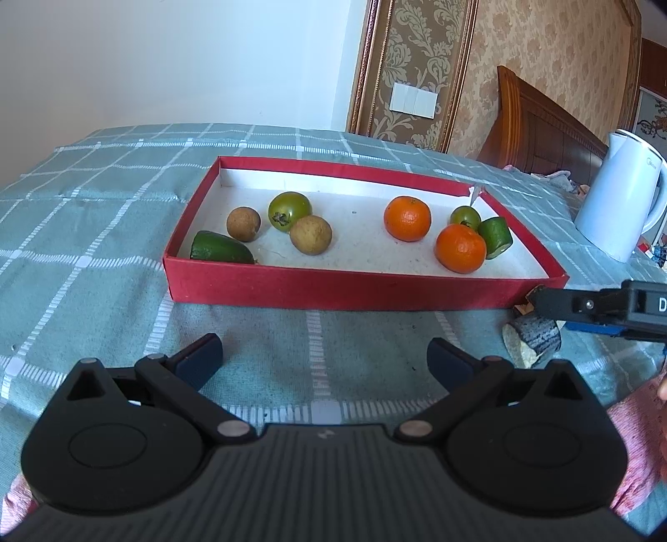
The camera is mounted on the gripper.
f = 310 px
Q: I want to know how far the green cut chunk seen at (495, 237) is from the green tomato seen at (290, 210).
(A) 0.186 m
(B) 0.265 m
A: A
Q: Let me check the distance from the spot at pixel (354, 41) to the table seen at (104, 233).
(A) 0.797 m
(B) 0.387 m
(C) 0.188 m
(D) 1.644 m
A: A
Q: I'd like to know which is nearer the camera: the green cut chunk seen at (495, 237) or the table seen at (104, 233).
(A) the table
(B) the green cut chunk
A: A
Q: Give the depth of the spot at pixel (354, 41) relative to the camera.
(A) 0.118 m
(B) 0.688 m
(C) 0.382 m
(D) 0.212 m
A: B
